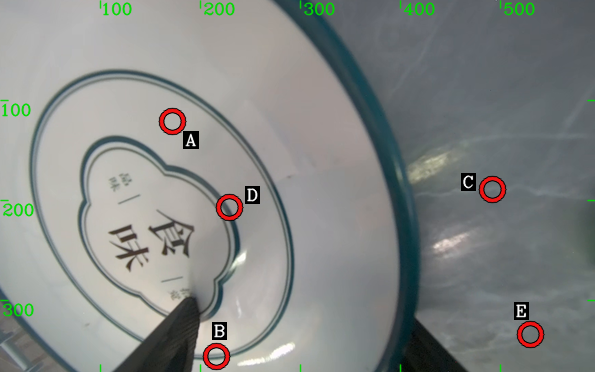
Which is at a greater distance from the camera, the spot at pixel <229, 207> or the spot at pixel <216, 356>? spot at pixel <216, 356>
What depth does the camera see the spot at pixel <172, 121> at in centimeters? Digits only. 7.5
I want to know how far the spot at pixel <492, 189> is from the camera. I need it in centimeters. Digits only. 7.6
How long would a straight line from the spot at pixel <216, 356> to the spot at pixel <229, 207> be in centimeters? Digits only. 7.0
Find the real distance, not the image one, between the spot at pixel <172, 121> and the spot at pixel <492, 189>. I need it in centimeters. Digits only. 10.7
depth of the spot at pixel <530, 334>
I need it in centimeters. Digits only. 8.9
